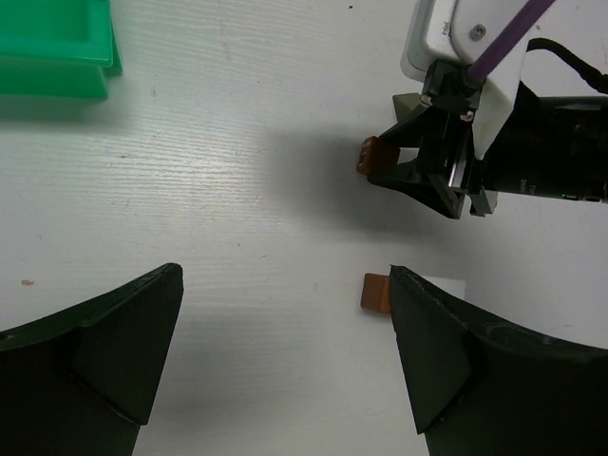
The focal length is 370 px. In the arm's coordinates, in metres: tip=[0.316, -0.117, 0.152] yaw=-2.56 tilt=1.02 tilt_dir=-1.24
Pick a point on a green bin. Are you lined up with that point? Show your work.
Green bin: pixel (58, 43)
Spot straight below the gripper: (220, 268)
Gap right in the picture ≈ -0.096 m
Gap up in the picture ≈ 0.109 m
Picture right, in the arm's axes = (cos(yaw), sin(yaw)) = (cos(-2.56), sin(-2.56)) = (-0.836, -0.549)
Picture up, in the arm's axes = (-sin(yaw), cos(yaw)) = (0.549, -0.836)
Move = gap right × picture right + gap up × picture up = -0.096 × (-0.836, -0.549) + 0.109 × (0.549, -0.836) = (0.140, -0.038) m
Target = tip + move = (0.316, -0.117) + (0.140, -0.038) = (0.456, -0.155) m
Distance to move = √(0.140² + (-0.038)²) = 0.145 m
Lined up (within 0.02 m)? 0.145 ≥ 0.02, so no
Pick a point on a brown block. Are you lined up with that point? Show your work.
Brown block: pixel (374, 298)
Spot straight below the gripper: (220, 268)
Gap right in the picture ≈ 0.120 m
Gap up in the picture ≈ -0.024 m
Picture right, in the arm's axes = (cos(yaw), sin(yaw)) = (cos(-2.56), sin(-2.56)) = (-0.836, -0.549)
Picture up, in the arm's axes = (-sin(yaw), cos(yaw)) = (0.549, -0.836)
Move = gap right × picture right + gap up × picture up = 0.120 × (-0.836, -0.549) + (-0.024) × (0.549, -0.836) = (-0.113, -0.046) m
Target = tip + move = (0.316, -0.117) + (-0.113, -0.046) = (0.203, -0.163) m
Distance to move = √((-0.113)² + (-0.046)²) = 0.122 m
Lined up (within 0.02 m)? 0.122 ≥ 0.02, so no
